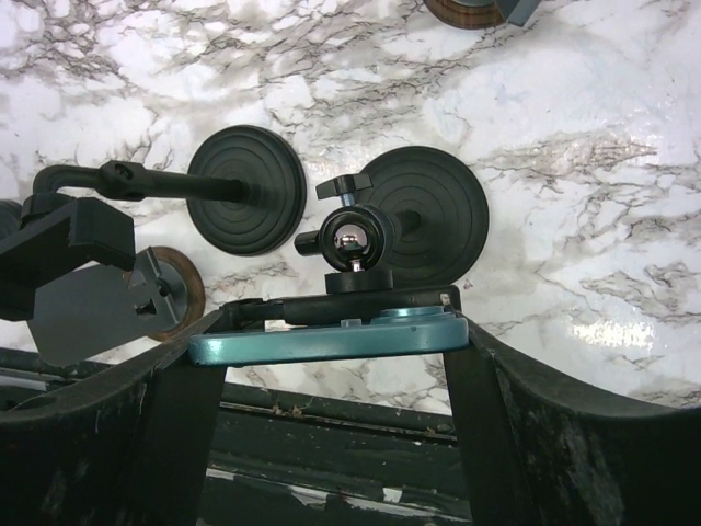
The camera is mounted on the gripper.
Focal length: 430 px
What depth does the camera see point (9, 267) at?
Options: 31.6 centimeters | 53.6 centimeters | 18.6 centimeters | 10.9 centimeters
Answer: 18.6 centimeters
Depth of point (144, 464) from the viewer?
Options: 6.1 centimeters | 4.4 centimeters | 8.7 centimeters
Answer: 8.7 centimeters
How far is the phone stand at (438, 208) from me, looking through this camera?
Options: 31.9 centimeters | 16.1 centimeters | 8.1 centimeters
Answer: 31.9 centimeters
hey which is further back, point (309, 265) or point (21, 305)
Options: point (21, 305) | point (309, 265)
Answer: point (309, 265)
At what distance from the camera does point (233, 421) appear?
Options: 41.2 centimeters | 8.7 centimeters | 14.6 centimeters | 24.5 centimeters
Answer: 41.2 centimeters
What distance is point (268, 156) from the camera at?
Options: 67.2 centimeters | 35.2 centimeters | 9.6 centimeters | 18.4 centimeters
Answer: 35.2 centimeters
